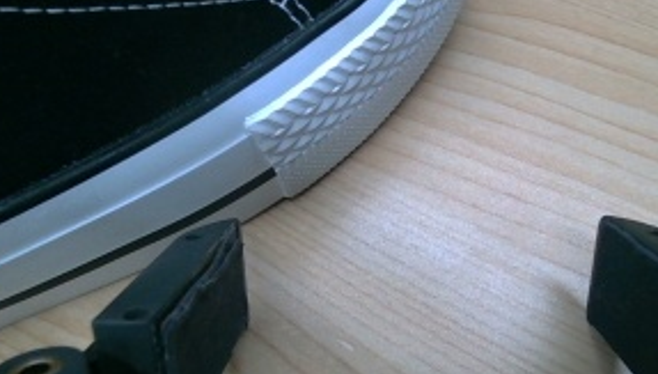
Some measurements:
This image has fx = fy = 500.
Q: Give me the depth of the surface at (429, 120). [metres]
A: 0.131
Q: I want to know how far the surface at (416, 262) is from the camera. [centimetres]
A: 11.0
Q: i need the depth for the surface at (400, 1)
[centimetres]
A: 10.8
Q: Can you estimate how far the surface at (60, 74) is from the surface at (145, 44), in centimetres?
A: 1.4
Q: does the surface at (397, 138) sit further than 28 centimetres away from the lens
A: No.
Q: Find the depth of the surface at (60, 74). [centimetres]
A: 8.6
